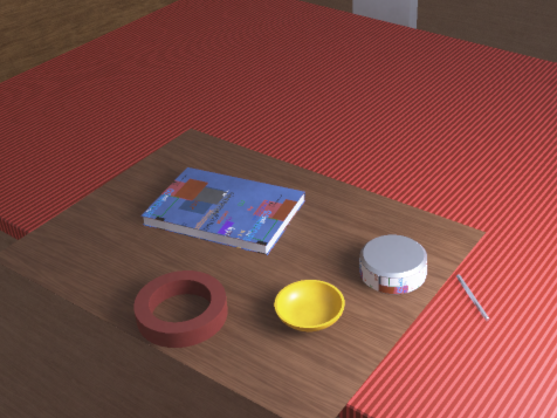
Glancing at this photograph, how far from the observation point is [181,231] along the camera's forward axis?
112.8 cm

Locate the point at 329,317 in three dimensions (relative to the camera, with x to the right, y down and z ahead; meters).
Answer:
(0.061, 0.131, 0.972)

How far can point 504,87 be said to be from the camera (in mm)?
1434

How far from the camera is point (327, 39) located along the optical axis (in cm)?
163.9

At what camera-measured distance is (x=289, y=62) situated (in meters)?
1.559

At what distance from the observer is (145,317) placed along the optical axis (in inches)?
37.86

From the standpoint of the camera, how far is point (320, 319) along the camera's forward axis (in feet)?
3.189

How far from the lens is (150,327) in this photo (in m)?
0.948

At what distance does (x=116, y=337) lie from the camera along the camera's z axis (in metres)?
2.176

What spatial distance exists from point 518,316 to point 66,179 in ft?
2.328

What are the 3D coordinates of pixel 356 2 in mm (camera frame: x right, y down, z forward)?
(241, -638, 2471)

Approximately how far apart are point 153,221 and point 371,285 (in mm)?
330

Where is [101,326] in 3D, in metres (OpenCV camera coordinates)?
(-0.483, 0.319, 2.216)

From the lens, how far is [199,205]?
1.155 metres

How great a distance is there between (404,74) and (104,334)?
3.777 feet

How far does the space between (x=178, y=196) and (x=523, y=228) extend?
49.2 centimetres
